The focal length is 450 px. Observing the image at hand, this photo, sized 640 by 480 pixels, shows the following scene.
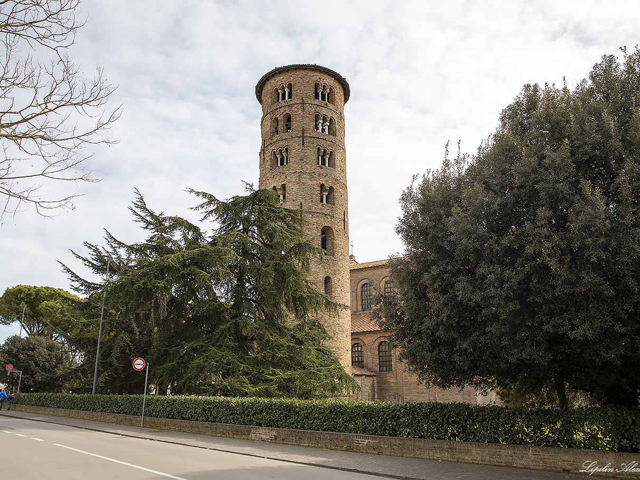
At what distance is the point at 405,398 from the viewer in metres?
31.3

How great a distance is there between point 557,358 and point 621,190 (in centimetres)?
360

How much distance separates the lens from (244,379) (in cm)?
1793

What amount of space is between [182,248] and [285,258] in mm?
5061

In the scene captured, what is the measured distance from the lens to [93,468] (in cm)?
896

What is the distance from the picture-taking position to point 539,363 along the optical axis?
30.7ft

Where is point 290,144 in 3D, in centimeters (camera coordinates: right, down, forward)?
(-199, -641, 2995)

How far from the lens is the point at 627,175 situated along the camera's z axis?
8719 millimetres

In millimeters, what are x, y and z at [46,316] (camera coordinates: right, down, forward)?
(-27987, 7810, 45076)

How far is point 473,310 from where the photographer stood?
10.3 meters

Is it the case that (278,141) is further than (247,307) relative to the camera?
Yes

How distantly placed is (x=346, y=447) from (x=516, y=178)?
827 cm

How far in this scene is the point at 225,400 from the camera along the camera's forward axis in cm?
1629

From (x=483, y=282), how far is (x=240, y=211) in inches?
608

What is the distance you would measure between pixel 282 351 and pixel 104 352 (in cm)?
1264

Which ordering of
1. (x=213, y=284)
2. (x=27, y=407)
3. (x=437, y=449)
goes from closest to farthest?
(x=437, y=449) → (x=213, y=284) → (x=27, y=407)

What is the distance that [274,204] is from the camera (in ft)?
77.3

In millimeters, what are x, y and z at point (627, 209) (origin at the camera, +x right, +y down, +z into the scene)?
(5605, -558, 8384)

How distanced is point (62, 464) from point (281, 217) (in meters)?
15.7

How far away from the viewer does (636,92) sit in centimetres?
962

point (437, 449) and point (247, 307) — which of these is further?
point (247, 307)

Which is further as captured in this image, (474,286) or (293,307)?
(293,307)

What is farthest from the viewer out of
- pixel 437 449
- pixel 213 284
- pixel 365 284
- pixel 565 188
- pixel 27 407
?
pixel 365 284
